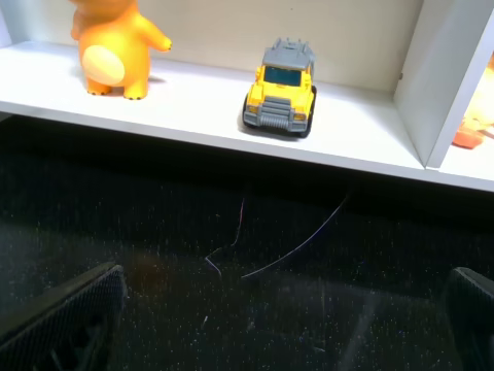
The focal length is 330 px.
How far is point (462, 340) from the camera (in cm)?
8.6
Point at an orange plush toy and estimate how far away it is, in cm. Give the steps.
Pixel: (114, 32)
Opposite edges: (79, 49), (169, 49)
Size in the image = 169 - 79 = 90 px
True size ~ 8.2 cm
Depth = focal length * true size / size in the image = 330 * 8.2 / 90 = 30.1 cm
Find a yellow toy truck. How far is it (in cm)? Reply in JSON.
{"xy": [279, 102], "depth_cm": 28.0}
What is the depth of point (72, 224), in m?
0.320
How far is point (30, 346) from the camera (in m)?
0.063
